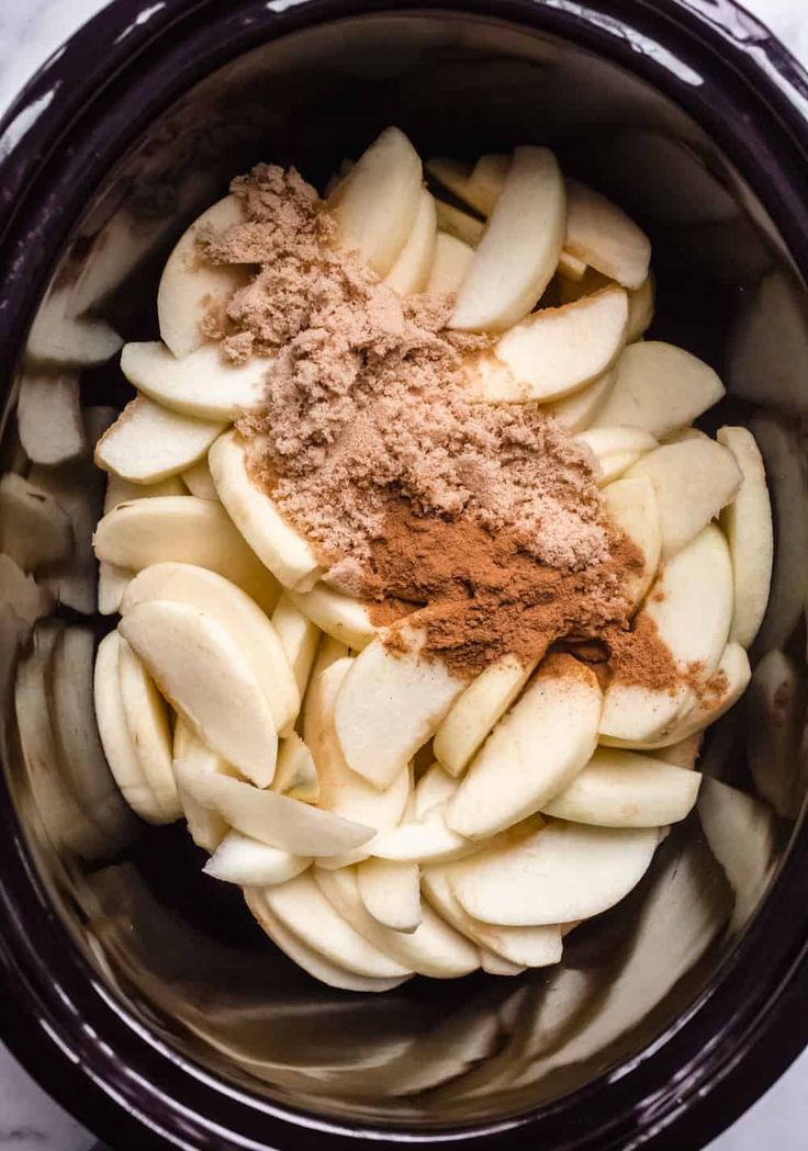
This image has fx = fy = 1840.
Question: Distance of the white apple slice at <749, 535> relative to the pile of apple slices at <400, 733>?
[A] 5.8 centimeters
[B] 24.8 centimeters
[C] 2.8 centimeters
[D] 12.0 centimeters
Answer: [D] 12.0 centimeters

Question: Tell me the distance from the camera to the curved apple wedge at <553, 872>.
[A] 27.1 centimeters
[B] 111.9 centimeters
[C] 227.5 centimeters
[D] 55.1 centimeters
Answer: [D] 55.1 centimeters

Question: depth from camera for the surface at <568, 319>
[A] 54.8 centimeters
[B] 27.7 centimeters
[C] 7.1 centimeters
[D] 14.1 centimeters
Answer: [A] 54.8 centimeters

